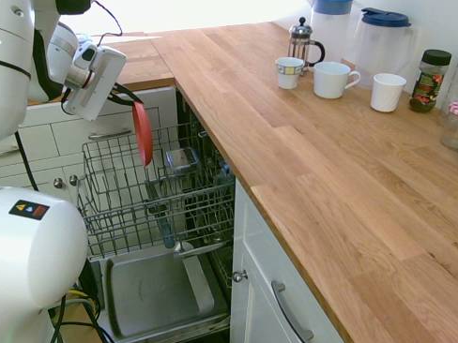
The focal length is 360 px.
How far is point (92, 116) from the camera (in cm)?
97.0
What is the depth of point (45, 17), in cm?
60.8
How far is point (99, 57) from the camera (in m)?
0.912
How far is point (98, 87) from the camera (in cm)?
94.7
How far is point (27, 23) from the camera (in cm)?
59.6
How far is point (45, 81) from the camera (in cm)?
72.9
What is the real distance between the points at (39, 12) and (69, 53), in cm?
20.6
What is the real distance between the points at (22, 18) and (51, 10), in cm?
4.8
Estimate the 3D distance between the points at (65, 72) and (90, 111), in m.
0.183
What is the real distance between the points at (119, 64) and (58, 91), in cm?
21.4
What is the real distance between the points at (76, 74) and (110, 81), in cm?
9.2
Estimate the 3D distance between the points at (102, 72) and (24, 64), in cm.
27.6
